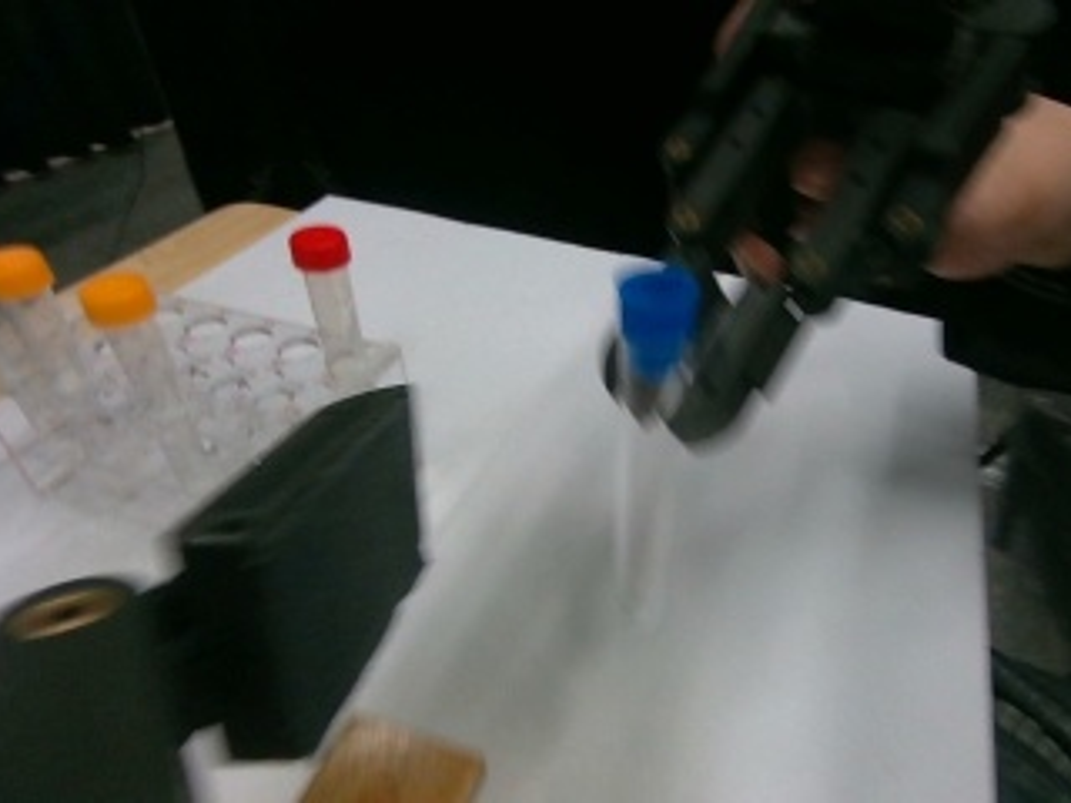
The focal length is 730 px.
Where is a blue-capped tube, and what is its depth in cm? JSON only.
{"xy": [661, 292], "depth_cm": 14.6}
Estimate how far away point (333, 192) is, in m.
1.478
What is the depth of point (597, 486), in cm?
35.3
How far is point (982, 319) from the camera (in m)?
0.302
